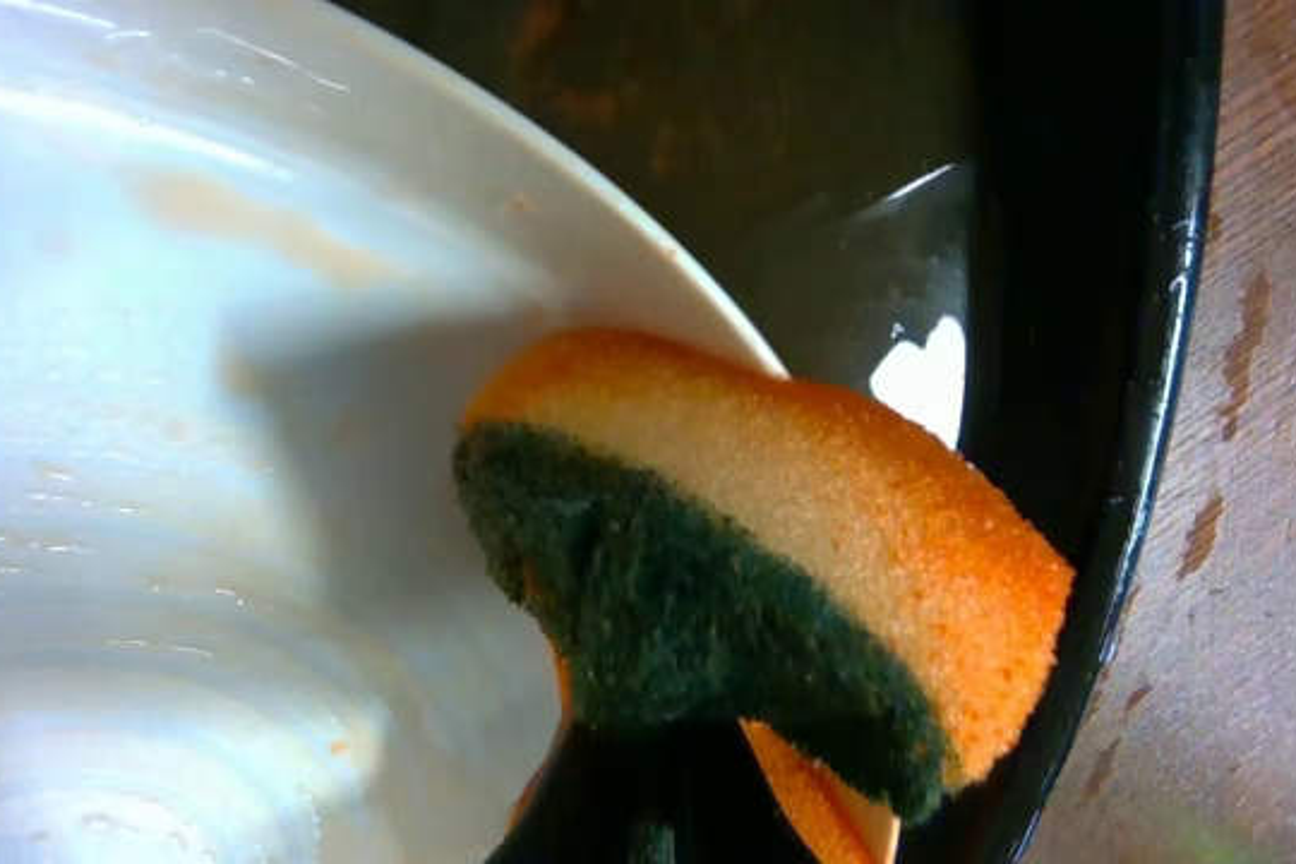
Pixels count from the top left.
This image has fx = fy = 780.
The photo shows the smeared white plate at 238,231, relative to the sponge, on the left.
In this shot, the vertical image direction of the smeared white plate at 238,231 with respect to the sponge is up.
